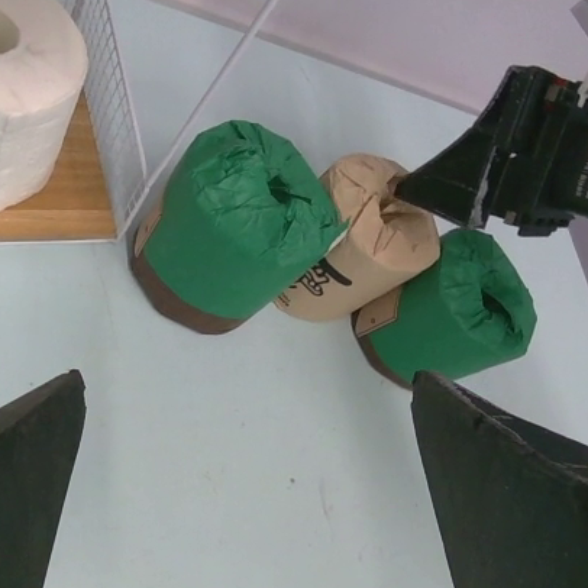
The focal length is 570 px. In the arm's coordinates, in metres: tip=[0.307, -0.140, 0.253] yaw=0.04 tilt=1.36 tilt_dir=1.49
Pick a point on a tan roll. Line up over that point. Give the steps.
Tan roll: pixel (390, 245)
Spot straight below the gripper: (56, 500)
Error right in the image: about 0.189 m
Error up in the image: about 0.176 m
Image right, in the arm's axes = (cos(yaw), sin(yaw)) = (cos(0.04), sin(0.04)) = (0.999, 0.040)
Image up, in the arm's axes = (-sin(yaw), cos(yaw)) = (-0.040, 0.999)
Move = error right * image right + error up * image up = 0.189 * (0.999, 0.040) + 0.176 * (-0.040, 0.999) = (0.182, 0.183) m
Target = tip + move = (0.307, -0.140) + (0.182, 0.183) = (0.489, 0.043) m
Length of the move = sqrt(0.182^2 + 0.183^2) = 0.258 m
Lined up before moving (within 0.02 m)? 0.258 >= 0.02, so no
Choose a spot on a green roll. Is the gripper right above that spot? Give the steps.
Green roll: pixel (458, 322)
Spot straight below the gripper: (56, 500)
Error right in the image: about 0.253 m
Error up in the image: about 0.130 m
Image right, in the arm's axes = (cos(yaw), sin(yaw)) = (cos(0.04), sin(0.04)) = (0.999, 0.040)
Image up, in the arm's axes = (-sin(yaw), cos(yaw)) = (-0.040, 0.999)
Move = error right * image right + error up * image up = 0.253 * (0.999, 0.040) + 0.130 * (-0.040, 0.999) = (0.248, 0.140) m
Target = tip + move = (0.307, -0.140) + (0.248, 0.140) = (0.555, 0.000) m
Length of the move = sqrt(0.248^2 + 0.140^2) = 0.285 m
Lined up (within 0.02 m)? 0.285 >= 0.02, so no
